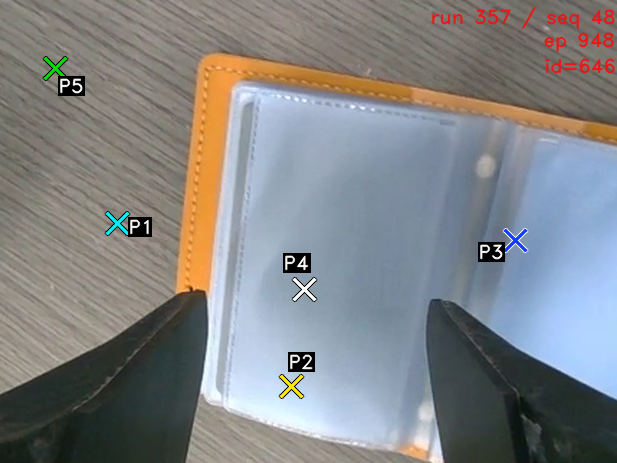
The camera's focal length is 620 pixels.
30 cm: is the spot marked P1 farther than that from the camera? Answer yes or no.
No
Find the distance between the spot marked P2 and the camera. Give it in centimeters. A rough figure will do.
Roughly 18 cm
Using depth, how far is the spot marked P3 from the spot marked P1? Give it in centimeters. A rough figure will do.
Roughly 12 cm
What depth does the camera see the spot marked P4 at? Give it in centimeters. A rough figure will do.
Roughly 17 cm
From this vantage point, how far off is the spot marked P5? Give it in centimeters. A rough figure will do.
Roughly 19 cm
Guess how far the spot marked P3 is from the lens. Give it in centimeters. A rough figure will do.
Roughly 15 cm
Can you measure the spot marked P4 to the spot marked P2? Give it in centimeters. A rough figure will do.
Roughly 3 cm
